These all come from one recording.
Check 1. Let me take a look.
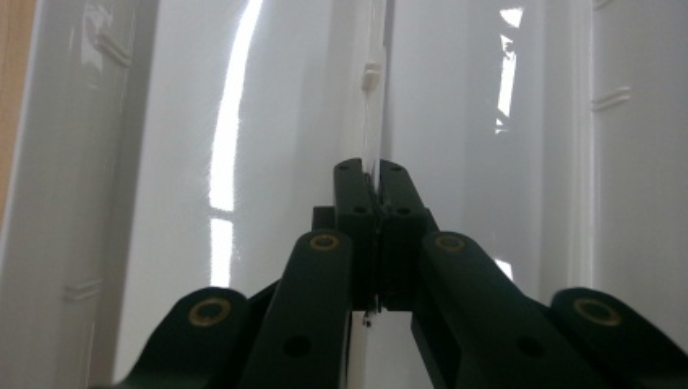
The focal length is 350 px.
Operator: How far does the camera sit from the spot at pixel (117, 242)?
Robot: 17 cm.
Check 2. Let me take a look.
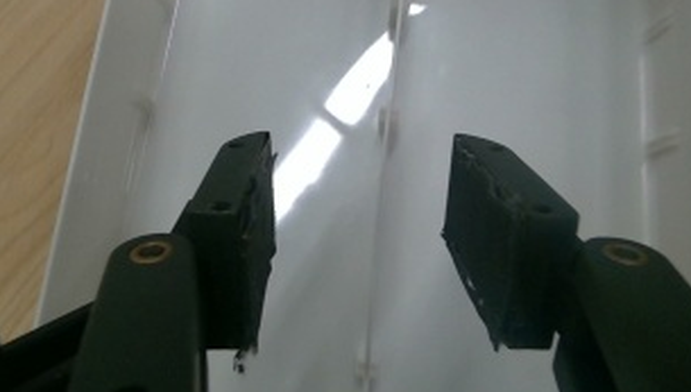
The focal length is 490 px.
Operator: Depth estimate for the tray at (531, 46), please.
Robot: 16 cm.
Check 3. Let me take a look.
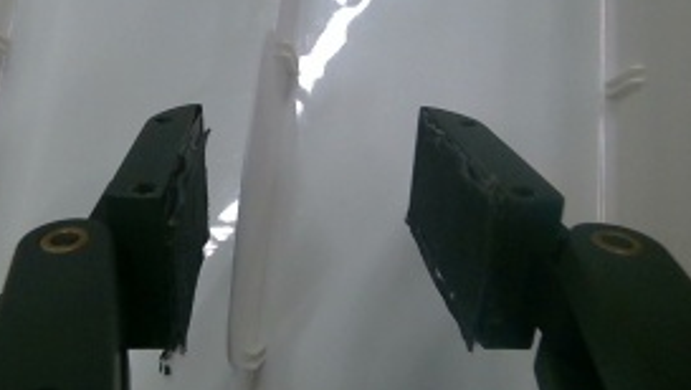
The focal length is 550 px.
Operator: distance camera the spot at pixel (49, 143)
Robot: 14 cm.
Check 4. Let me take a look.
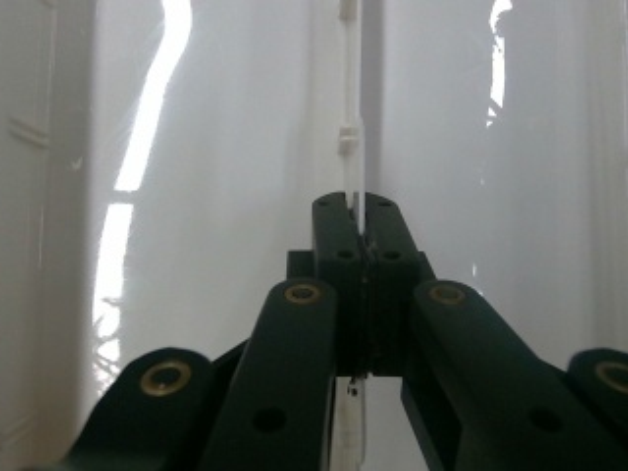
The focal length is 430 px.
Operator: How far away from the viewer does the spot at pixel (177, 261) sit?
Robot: 17 cm.
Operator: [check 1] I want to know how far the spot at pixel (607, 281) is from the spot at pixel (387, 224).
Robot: 14 cm.
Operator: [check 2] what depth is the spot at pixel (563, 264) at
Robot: 8 cm.
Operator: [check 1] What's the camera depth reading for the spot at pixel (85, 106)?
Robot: 15 cm.
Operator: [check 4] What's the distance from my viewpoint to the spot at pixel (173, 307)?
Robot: 17 cm.
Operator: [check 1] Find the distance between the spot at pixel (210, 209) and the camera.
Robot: 17 cm.
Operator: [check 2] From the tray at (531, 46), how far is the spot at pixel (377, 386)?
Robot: 12 cm.
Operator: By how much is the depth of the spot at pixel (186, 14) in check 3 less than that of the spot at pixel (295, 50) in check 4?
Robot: 3 cm.
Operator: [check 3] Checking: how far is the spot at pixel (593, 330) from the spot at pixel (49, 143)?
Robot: 14 cm.
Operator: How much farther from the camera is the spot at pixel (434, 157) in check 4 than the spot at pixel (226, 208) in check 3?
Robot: 4 cm.
